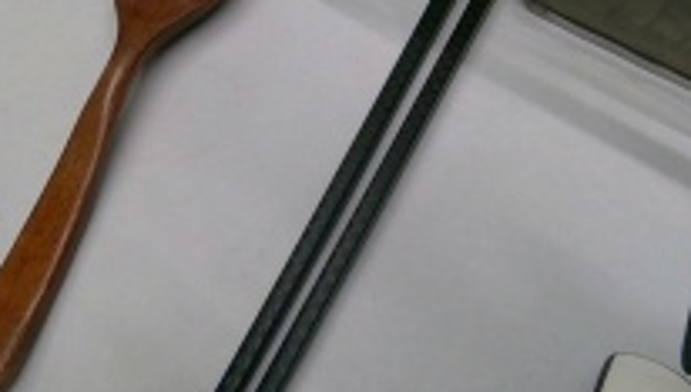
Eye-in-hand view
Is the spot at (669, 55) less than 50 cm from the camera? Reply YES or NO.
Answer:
YES
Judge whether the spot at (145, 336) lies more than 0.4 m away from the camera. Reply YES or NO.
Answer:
NO
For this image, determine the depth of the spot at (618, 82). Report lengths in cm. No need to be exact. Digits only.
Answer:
21
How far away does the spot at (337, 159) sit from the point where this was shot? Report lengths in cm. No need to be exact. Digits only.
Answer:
19
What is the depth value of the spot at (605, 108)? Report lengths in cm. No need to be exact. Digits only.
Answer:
20
